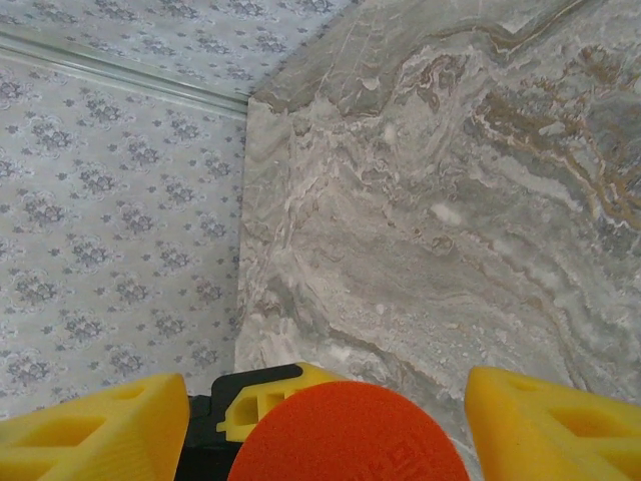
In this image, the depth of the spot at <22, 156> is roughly 56.8 centimeters.
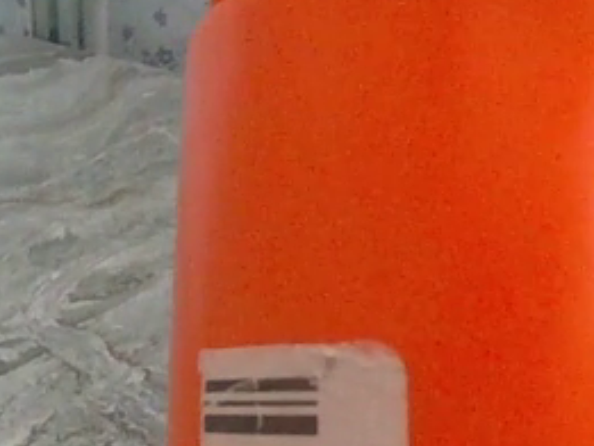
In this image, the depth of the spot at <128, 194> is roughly 49.3 centimeters.
